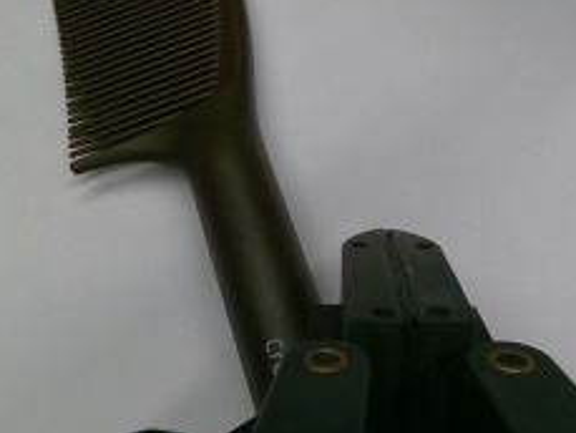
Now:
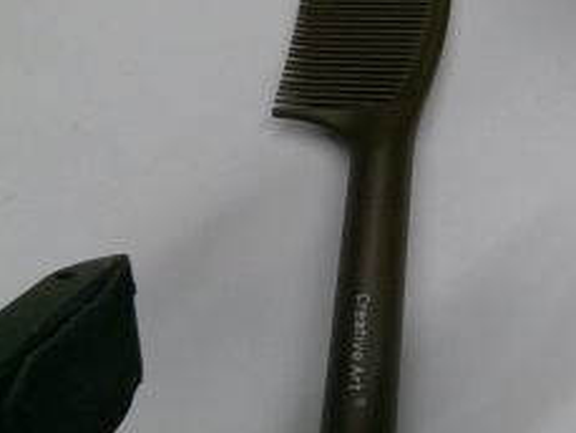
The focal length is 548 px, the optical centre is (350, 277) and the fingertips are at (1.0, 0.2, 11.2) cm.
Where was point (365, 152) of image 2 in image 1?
[204, 164]
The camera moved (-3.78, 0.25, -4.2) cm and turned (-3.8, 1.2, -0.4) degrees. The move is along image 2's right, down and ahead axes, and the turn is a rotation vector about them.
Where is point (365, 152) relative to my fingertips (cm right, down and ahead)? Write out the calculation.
Match in image 1: (204, 164)
Lens distortion: small
Corrected for the turn = (204, 164) rotated by (3.8, -1.2, 0.4) degrees = (190, 124)
Shift in x = 190 - 365 = -175 px
Pixels from centre = 190 - 350 = -160 px
Depth = (focal length * move right - pixels from centre * move ahead) / shift = (548 * (-3.78) - (-160) * (-4.2)) / (-175) = (-2071.44 - 672) / (-175) = -2743.44 / (-175) = 15.7 cm
Right of the camera = (x - centre x) * depth / focal length = (365 - 350) * 15.7 / 548 = 0.4 cm
Down from the camera = (y - centre y) * depth / focal length = (152 - 277) * 15.7 / 548 = -3.6 cm
From the fingertips = (right, down, depth) - fingertips = (0.4, -3.6, 15.7) - (1.0, 0.2, 11.2) = (-0.6, -3.8, 4.5) cm
Would closing now pinch that exact spot? no
